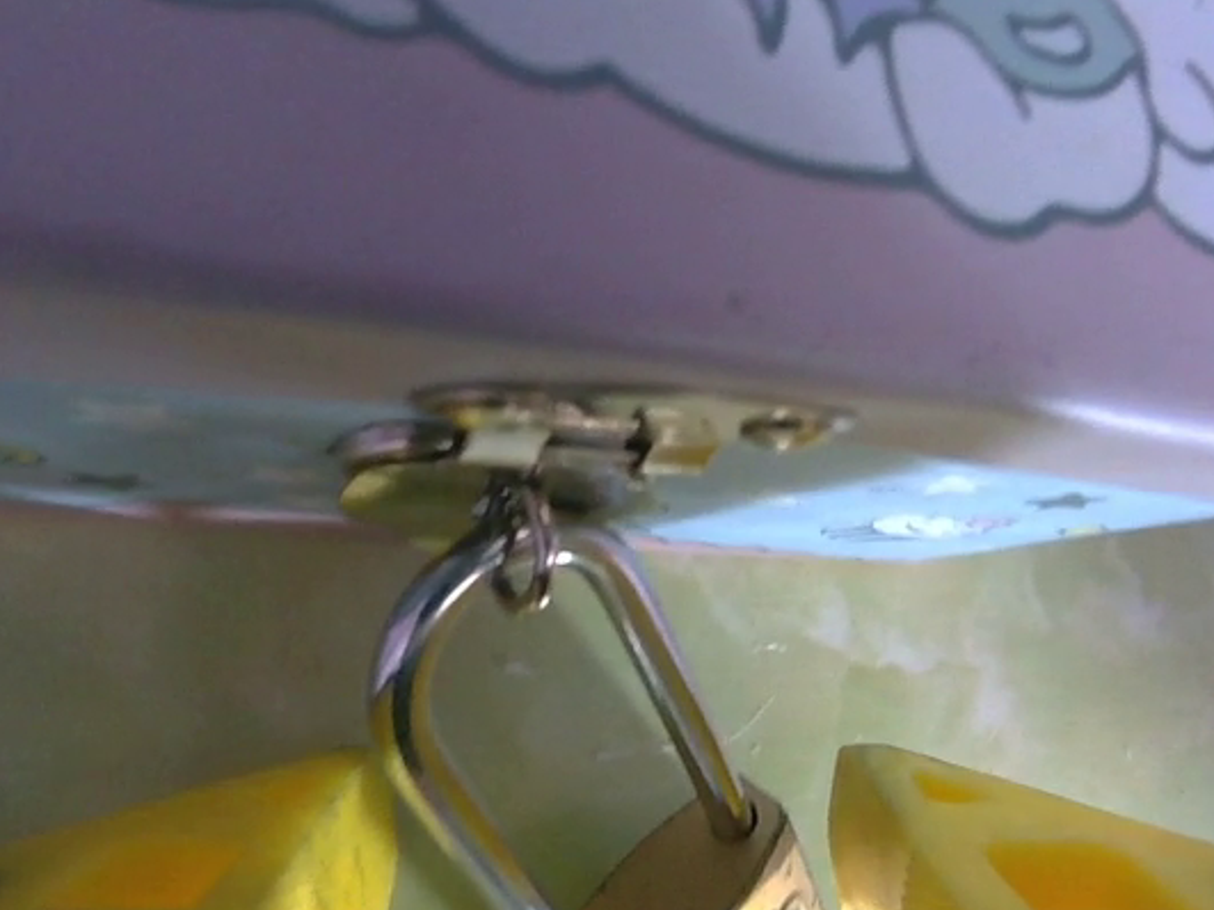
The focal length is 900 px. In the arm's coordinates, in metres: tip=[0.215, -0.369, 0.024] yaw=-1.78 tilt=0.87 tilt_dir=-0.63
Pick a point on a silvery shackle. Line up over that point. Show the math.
Silvery shackle: at (666, 680)
Spot straight below the gripper: (609, 735)
Gap right in the image ≈ -0.003 m
Gap up in the image ≈ 0.005 m
Image right, in the arm's axes = (cos(yaw), sin(yaw)) = (cos(-1.78), sin(-1.78)) = (-0.208, -0.978)
Image up, in the arm's axes = (-sin(yaw), cos(yaw)) = (0.978, -0.208)
Move = gap right · image right + gap up · image up = -0.003 · (-0.208, -0.978) + 0.005 · (0.978, -0.208) = (0.006, 0.002) m
New position = tip + move = (0.215, -0.369) + (0.006, 0.002) = (0.221, -0.367) m
Distance to move = √(0.006² + 0.002²) = 0.006 m
Lined up already (within 0.02 m)? 0.006 < 0.02, so yes
